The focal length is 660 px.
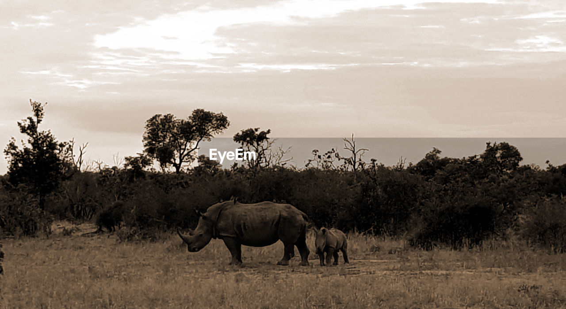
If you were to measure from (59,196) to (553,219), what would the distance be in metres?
21.7

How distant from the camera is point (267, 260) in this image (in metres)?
15.5

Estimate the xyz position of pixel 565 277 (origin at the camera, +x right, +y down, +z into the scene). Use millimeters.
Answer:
(5482, 2391, 12766)

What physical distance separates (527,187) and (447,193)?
3.61m

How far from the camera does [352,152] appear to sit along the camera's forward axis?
1293 inches

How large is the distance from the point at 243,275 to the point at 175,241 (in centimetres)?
653

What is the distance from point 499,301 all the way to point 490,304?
26cm

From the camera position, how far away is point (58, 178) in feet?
84.6

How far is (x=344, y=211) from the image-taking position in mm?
21266

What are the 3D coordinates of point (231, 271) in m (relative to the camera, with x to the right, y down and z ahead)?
(-1.09, 2.48, 13.95)

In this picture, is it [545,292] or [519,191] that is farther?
[519,191]

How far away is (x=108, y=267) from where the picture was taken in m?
15.1

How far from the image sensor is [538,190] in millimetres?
26469

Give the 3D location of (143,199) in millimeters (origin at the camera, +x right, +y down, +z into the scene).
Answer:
(-4814, 1564, 22688)

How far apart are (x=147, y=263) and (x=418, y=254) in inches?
260

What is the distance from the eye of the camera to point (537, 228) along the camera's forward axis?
55.9 ft

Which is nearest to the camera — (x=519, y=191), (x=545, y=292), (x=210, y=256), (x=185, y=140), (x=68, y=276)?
(x=545, y=292)

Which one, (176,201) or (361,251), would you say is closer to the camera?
(361,251)

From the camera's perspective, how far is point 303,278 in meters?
12.5

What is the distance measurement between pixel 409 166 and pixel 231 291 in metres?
23.4

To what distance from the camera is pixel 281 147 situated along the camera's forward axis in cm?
3438

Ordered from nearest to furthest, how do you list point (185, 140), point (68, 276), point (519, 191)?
point (68, 276) < point (519, 191) < point (185, 140)
